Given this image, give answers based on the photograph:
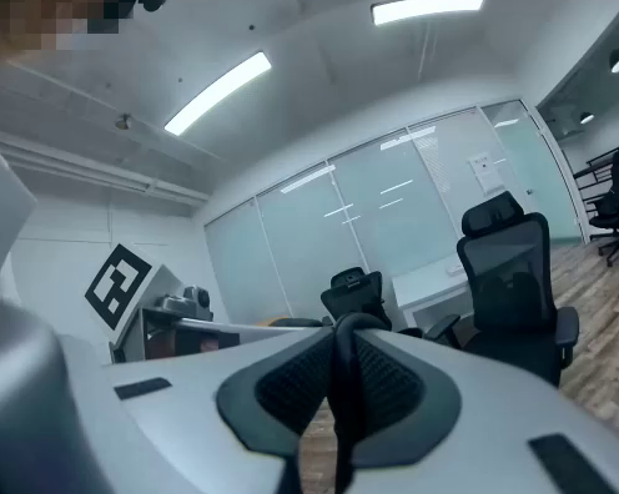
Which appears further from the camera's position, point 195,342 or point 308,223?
point 308,223

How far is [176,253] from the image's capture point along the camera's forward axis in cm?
254.0

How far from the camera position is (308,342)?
0.086 metres

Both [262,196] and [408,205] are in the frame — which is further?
[262,196]

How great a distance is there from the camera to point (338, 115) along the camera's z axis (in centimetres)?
210.4

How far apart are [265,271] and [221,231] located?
970mm

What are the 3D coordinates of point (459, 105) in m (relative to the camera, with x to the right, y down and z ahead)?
(1.824, -1.811, 1.521)

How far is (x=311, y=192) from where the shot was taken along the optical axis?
2.247 m

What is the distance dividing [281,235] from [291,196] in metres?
0.504

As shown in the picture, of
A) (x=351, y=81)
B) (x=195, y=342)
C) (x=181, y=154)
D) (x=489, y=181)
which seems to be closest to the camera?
(x=195, y=342)

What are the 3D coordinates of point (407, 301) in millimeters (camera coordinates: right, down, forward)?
(583, 339, 1018)

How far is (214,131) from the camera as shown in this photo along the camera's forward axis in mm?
2394

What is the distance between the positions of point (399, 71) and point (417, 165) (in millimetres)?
1454

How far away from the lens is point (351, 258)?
81.56 inches

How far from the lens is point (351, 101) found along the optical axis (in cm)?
203.5

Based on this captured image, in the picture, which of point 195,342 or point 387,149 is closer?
point 195,342

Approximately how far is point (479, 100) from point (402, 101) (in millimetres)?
1093

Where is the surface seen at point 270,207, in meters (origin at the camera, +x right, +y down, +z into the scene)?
(-0.523, -0.511, 2.457)

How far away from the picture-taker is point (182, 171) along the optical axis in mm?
2764

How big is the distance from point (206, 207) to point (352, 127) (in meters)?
2.506

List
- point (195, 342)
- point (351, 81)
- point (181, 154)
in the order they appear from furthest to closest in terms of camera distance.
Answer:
point (181, 154)
point (351, 81)
point (195, 342)

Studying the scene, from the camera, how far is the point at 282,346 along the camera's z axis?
81mm

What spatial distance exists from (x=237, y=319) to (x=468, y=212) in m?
2.976
